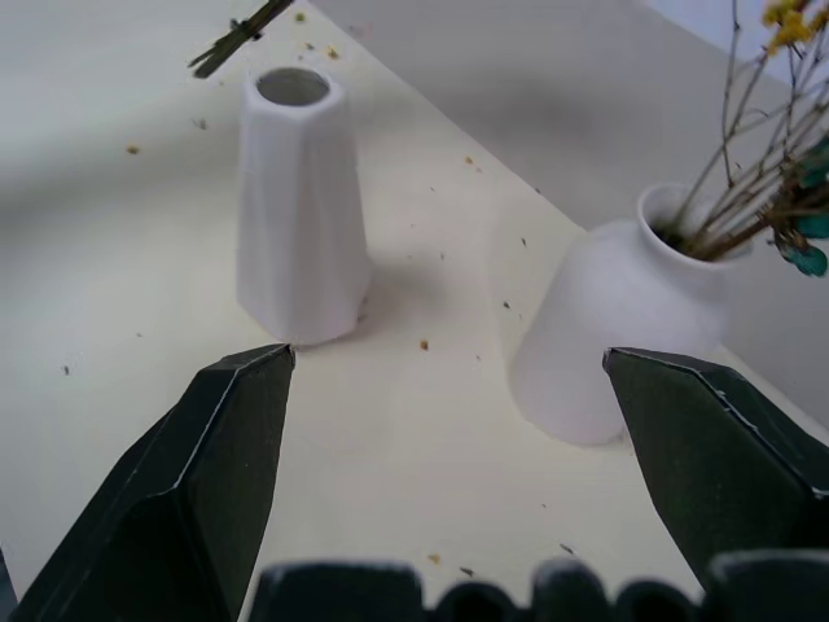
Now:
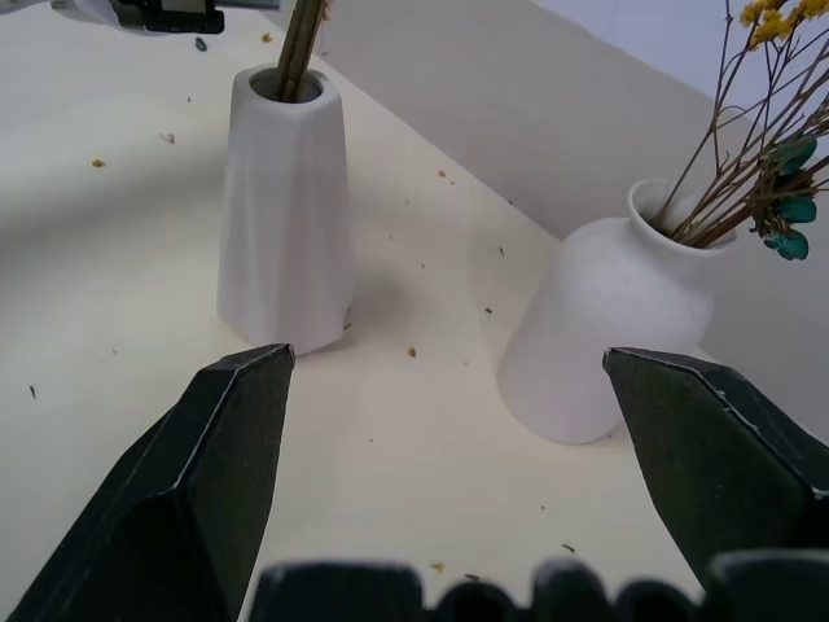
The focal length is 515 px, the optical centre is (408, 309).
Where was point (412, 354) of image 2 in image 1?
[425, 347]
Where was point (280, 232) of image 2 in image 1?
[289, 230]
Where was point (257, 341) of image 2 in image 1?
[269, 332]
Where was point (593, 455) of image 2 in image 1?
[601, 456]
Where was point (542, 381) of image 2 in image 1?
[549, 382]
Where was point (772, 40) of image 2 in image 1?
[793, 45]
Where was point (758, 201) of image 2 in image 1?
[774, 215]
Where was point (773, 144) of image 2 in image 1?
[791, 157]
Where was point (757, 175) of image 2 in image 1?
[775, 186]
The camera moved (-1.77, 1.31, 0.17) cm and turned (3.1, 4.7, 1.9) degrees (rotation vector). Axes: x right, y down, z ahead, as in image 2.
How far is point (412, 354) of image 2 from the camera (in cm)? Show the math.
In image 1: (425, 347)
Lens distortion: small
Without the rotation = (425, 347) rotated by (-3.1, -4.7, -1.9) degrees = (384, 375)
Shift in x = 384 − 412 = -28 px
Pixels from centre = 384 − 408 = -24 px
Depth = (focal length × move right − pixels from centre × move ahead) / shift = (515 × (-1.77) − (-24) × 0.17) / (-28) = (-911.55 − (-4.08)) / (-28) = -907.47 / (-28) = 32.4 cm
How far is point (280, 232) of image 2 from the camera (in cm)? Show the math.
In image 1: (289, 230)
Lens distortion: small
Without the rotation = (289, 230) rotated by (-3.1, -4.7, -1.9) degrees = (242, 262)
Shift in x = 242 − 280 = -38 px
Pixels from centre = 242 − 408 = -166 px
Depth = (focal length × move right − pixels from centre × move ahead) / shift = (515 × (-1.77) − (-166) × 0.17) / (-38) = (-911.55 − (-28.22)) / (-38) = -883.33 / (-38) = 23.2 cm
